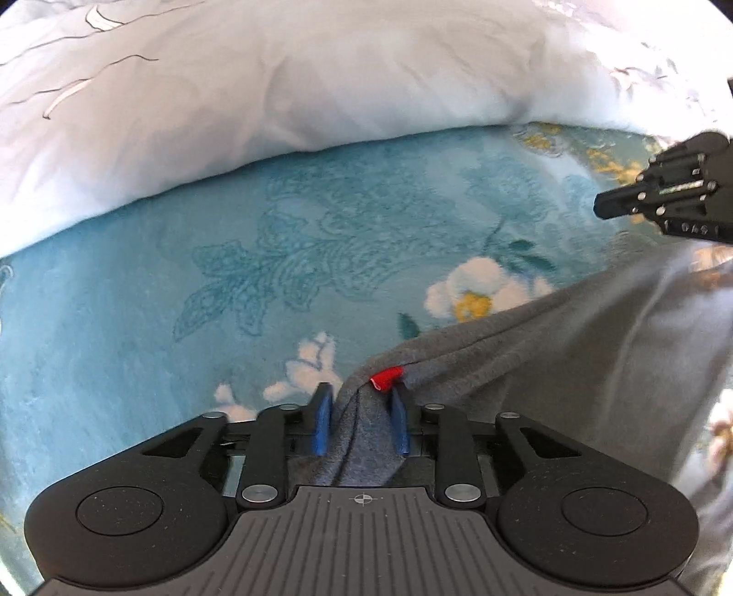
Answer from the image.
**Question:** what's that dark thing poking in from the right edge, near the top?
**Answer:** it's part of a black robot gripper.

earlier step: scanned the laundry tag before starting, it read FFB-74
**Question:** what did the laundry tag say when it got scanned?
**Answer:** FFB-74

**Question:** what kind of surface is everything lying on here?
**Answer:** it's a blue fabric with a floral pattern, like a bed cover.

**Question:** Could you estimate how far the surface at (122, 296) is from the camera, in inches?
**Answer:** around 7.1 in

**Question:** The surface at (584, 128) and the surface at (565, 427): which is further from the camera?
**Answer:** the surface at (584, 128)

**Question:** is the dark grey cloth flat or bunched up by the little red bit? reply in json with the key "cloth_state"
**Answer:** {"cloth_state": "bunched up"}

